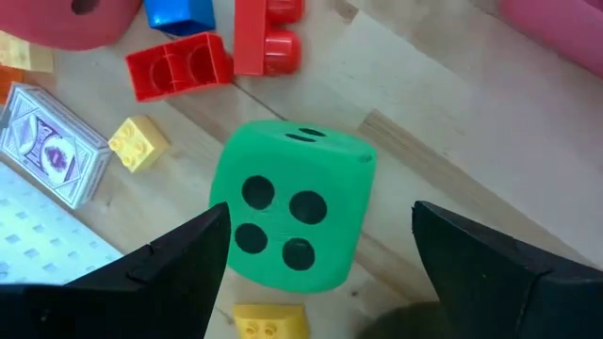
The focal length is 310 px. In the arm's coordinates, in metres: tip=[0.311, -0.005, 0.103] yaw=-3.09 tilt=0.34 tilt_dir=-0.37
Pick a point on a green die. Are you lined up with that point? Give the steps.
Green die: at (292, 183)
Spot straight below the gripper: (345, 194)
Offset right in the image ≈ -0.025 m
Offset up in the image ≈ 0.004 m
Image right, in the arm's axes = (cos(yaw), sin(yaw)) = (cos(-3.09), sin(-3.09)) = (-0.999, -0.052)
Image up, in the arm's axes = (-sin(yaw), cos(yaw)) = (0.052, -0.999)
Move = offset right × image right + offset up × image up = -0.025 × (-0.999, -0.052) + 0.004 × (0.052, -0.999) = (0.025, -0.003) m
Goal = tip + move = (0.311, -0.005) + (0.025, -0.003) = (0.336, -0.008) m
Length of the move = √(0.025² + (-0.003)²) = 0.025 m
Lined up (within 0.02 m)? 0.025 ≥ 0.02, so no
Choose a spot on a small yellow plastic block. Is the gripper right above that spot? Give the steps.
Small yellow plastic block: at (267, 321)
Spot straight below the gripper: (345, 194)
Offset right in the image ≈ -0.068 m
Offset up in the image ≈ -0.130 m
Image right, in the arm's axes = (cos(yaw), sin(yaw)) = (cos(-3.09), sin(-3.09)) = (-0.999, -0.052)
Image up, in the arm's axes = (-sin(yaw), cos(yaw)) = (0.052, -0.999)
Move = offset right × image right + offset up × image up = -0.068 × (-0.999, -0.052) + (-0.130) × (0.052, -0.999) = (0.061, 0.133) m
Goal = tip + move = (0.311, -0.005) + (0.061, 0.133) = (0.372, 0.128) m
Length of the move = √(0.061² + 0.133²) = 0.146 m
Lined up (within 0.02 m)? 0.146 ≥ 0.02, so no
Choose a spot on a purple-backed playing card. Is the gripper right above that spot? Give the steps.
Purple-backed playing card: at (49, 141)
Spot straight below the gripper: (345, 194)
Offset right in the image ≈ -0.260 m
Offset up in the image ≈ 0.006 m
Image right, in the arm's axes = (cos(yaw), sin(yaw)) = (cos(-3.09), sin(-3.09)) = (-0.999, -0.052)
Image up, in the arm's axes = (-sin(yaw), cos(yaw)) = (0.052, -0.999)
Move = offset right × image right + offset up × image up = -0.260 × (-0.999, -0.052) + 0.006 × (0.052, -0.999) = (0.260, 0.008) m
Goal = tip + move = (0.311, -0.005) + (0.260, 0.008) = (0.571, 0.003) m
Length of the move = √(0.260² + 0.008²) = 0.260 m
Lined up (within 0.02 m)? 0.260 ≥ 0.02, so no
